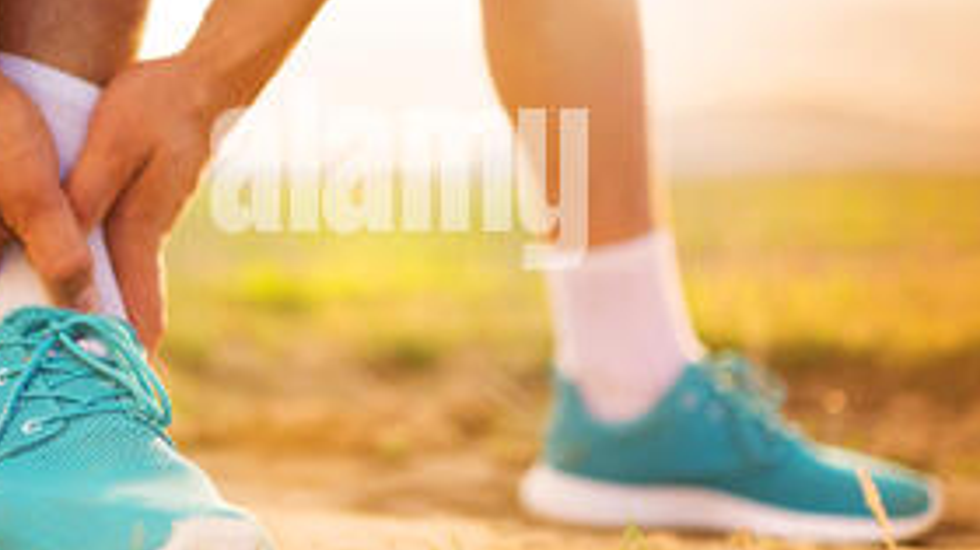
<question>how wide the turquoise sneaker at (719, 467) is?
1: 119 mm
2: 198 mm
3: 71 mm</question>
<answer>1</answer>
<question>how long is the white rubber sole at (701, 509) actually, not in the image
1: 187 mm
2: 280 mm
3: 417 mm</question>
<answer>2</answer>
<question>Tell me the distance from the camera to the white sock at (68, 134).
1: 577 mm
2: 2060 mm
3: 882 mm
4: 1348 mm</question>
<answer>3</answer>
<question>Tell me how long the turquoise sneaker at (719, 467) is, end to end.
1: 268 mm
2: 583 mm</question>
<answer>1</answer>
